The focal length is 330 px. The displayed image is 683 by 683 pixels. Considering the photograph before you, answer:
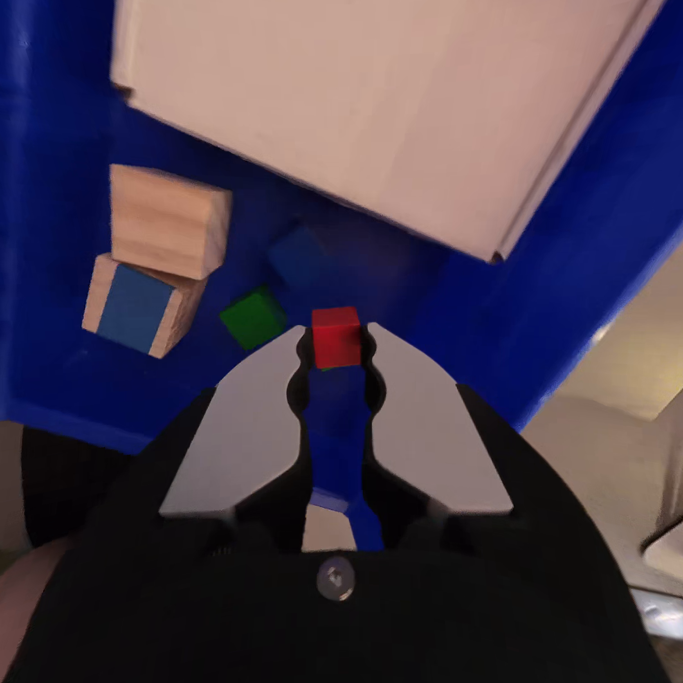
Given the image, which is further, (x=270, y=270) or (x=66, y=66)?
(x=270, y=270)

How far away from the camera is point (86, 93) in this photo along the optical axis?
5.42 inches

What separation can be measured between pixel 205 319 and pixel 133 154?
0.293 ft

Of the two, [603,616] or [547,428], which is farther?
[547,428]

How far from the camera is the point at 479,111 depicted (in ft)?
0.387

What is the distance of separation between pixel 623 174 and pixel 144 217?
0.181 m

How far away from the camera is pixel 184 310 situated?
0.170 m

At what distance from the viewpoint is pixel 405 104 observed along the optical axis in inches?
4.59

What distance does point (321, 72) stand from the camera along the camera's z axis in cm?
11.2

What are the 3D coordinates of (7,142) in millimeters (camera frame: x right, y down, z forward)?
(-118, -70, 117)

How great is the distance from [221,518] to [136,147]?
18.1 centimetres

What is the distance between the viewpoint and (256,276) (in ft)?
0.630

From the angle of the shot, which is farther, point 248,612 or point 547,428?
point 547,428

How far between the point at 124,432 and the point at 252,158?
15.4cm

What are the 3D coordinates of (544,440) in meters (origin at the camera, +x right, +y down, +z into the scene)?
(0.157, 0.076, 0.253)

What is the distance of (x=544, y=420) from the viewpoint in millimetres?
245

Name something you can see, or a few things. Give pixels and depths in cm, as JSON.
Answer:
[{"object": "blue bin", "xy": [479, 338], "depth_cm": 14.9}]

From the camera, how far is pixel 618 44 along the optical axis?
4.40 inches
